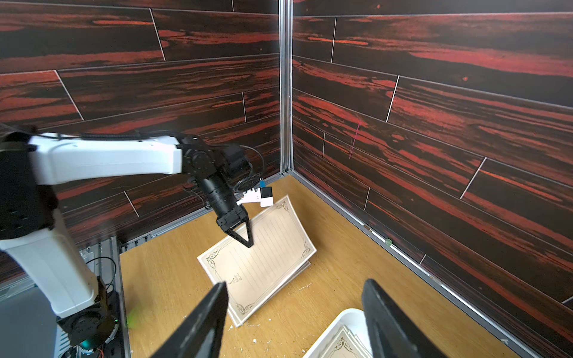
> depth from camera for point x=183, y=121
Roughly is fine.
67 cm
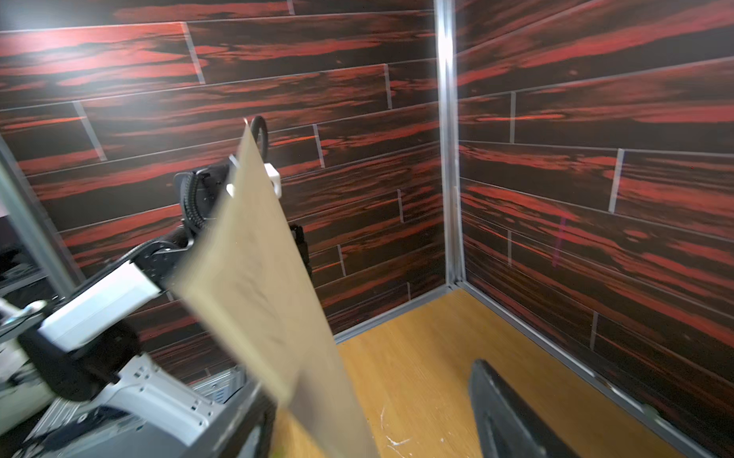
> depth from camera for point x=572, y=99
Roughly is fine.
50 cm
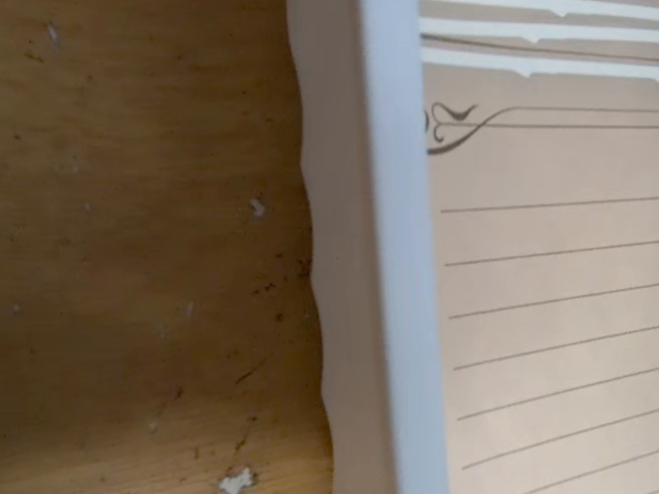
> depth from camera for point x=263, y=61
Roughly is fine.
15 cm
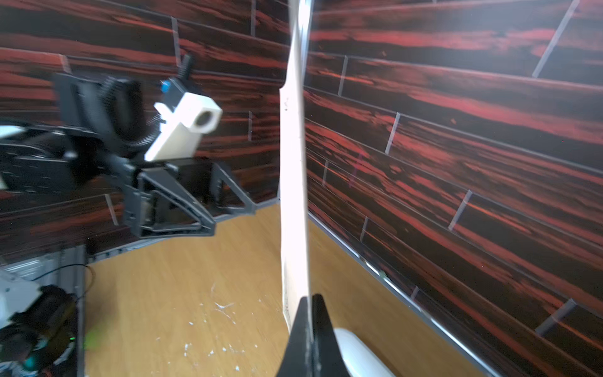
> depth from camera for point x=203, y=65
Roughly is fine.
64 cm
